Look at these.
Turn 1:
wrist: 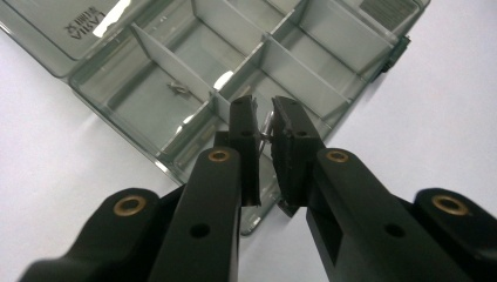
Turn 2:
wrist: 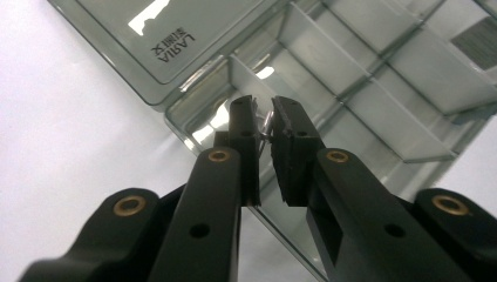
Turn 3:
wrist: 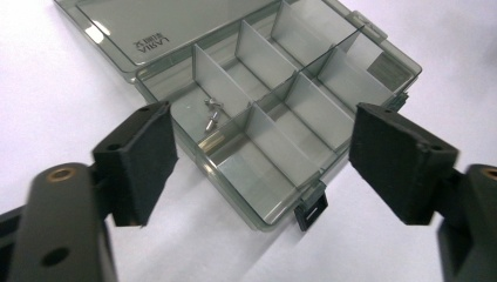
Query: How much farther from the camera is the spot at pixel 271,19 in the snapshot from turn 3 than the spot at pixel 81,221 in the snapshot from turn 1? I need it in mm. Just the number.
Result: 73
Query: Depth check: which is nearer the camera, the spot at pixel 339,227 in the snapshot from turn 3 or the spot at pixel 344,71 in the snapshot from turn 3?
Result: spot at pixel 339,227 in the snapshot from turn 3
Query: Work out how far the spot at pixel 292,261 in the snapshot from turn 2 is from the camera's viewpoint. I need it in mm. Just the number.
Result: 164
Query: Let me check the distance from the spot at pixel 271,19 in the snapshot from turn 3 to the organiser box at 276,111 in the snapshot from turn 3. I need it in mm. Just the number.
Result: 88
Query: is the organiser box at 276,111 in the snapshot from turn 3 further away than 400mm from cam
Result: No
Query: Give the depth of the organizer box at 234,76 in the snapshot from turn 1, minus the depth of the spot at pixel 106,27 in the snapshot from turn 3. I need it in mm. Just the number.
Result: -59
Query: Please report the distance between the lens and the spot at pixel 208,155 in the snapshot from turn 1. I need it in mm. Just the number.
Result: 81
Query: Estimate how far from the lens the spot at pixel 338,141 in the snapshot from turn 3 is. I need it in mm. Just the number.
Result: 203
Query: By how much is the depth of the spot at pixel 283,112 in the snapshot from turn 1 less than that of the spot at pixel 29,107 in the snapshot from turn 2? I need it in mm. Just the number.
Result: 68
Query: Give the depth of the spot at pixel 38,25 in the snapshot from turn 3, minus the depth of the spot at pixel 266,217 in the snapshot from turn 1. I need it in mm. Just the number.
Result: 40
